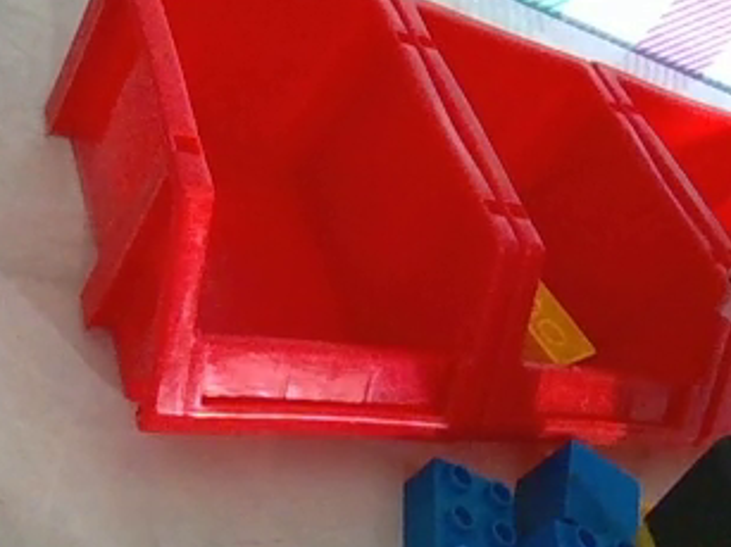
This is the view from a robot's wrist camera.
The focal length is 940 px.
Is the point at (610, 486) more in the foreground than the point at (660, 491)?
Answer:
Yep.
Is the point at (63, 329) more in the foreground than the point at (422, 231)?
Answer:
Yep.
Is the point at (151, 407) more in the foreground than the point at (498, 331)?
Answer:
Yep.
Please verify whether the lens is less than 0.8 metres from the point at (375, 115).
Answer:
Yep.
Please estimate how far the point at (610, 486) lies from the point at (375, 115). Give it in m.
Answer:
About 0.163 metres.
